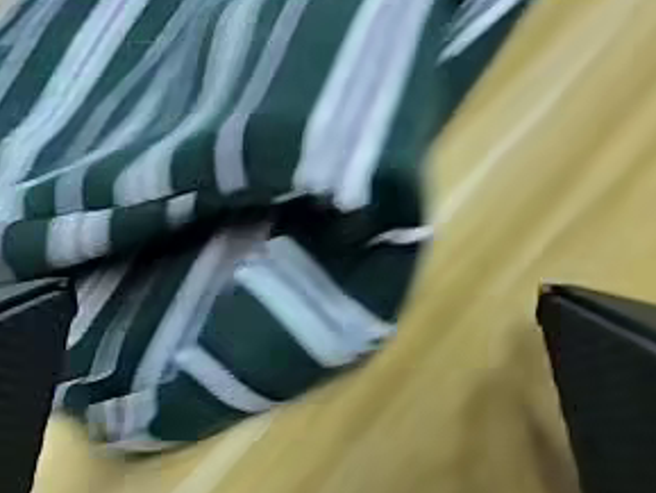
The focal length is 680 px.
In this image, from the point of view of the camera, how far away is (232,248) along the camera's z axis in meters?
0.135

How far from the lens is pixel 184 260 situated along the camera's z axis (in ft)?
0.457

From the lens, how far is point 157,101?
0.559 feet

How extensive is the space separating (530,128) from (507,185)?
1.6 cm

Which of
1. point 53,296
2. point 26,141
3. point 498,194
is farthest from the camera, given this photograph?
point 26,141

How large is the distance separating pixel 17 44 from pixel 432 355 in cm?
18.3

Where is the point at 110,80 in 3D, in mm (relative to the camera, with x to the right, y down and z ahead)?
(-63, -48, 194)

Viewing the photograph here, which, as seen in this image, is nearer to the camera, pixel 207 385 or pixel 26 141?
pixel 207 385

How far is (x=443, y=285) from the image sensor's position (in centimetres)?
12.5

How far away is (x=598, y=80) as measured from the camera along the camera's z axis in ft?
0.479

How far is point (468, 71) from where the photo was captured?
6.15 inches

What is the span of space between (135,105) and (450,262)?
0.096m

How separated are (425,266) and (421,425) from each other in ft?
0.100

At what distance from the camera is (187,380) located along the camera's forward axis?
0.121 m

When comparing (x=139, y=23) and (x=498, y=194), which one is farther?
(x=139, y=23)

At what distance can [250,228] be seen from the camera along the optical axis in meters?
0.136

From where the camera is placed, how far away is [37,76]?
20.7 cm

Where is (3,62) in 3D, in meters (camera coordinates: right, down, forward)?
(-0.107, -0.061, 0.219)

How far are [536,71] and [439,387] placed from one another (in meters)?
0.078

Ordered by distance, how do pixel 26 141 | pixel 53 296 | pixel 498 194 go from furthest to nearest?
pixel 26 141 > pixel 498 194 > pixel 53 296

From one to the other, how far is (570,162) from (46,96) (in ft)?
0.488

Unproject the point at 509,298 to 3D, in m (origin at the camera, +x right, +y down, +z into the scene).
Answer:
(0.031, 0.009, 0.120)
